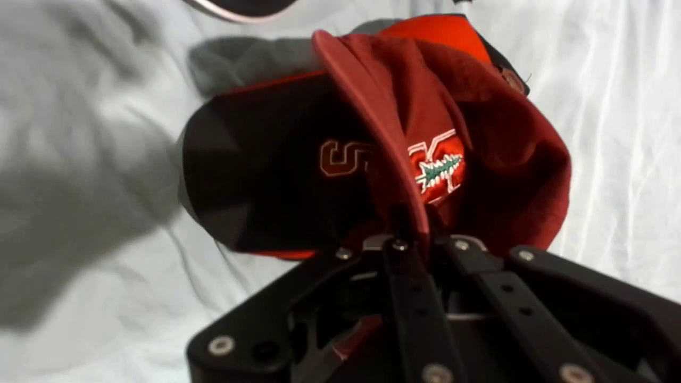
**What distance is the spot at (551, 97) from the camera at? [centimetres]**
42.7

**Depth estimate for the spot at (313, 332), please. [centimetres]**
11.1

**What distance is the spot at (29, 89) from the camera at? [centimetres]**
24.5

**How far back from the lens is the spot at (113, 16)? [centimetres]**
25.3

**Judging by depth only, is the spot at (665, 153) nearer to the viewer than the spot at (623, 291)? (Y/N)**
N

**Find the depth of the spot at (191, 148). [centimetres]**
26.9

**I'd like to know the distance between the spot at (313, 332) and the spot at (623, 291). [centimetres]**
8.4

